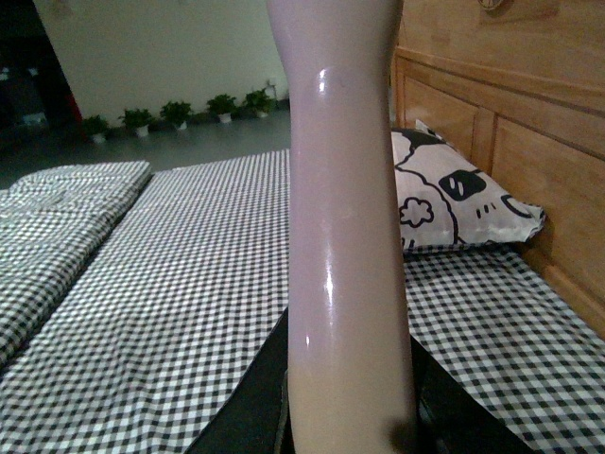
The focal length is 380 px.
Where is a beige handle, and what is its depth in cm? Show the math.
Location: (344, 236)
Edge pixels: (290, 229), (398, 224)
Span in pixels = √((398 - 290)² + (229 - 224)²) = 108 px
Actual span ≈ 2.4 cm
Depth = focal length × actual span / span in pixels = 380 × 2.4 / 108 = 8.4 cm
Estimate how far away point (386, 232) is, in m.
0.080
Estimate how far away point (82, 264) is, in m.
0.969
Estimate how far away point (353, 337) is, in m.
0.071
